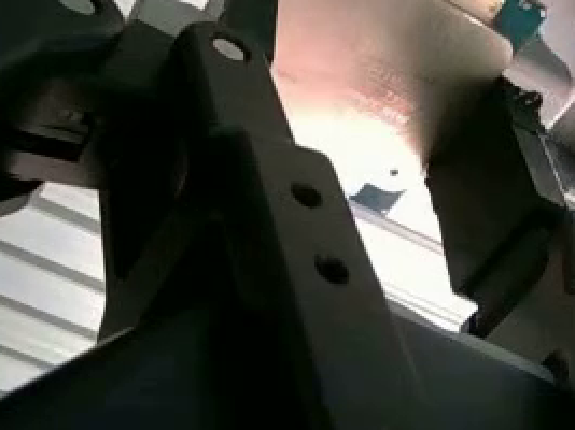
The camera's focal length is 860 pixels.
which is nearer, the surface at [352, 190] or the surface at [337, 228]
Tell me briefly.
The surface at [337, 228] is nearer the lens.
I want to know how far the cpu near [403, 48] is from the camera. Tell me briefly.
Depth: 14.6 centimetres.
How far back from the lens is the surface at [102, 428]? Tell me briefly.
Maybe 6.4 centimetres.
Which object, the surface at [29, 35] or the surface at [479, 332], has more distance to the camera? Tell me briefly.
It's the surface at [479, 332].
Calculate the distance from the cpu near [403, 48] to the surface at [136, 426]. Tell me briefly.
That's roughly 9.7 centimetres.
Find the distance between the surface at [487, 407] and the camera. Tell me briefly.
About 8.3 centimetres from the camera.
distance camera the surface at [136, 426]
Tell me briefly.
Depth: 6.6 centimetres.
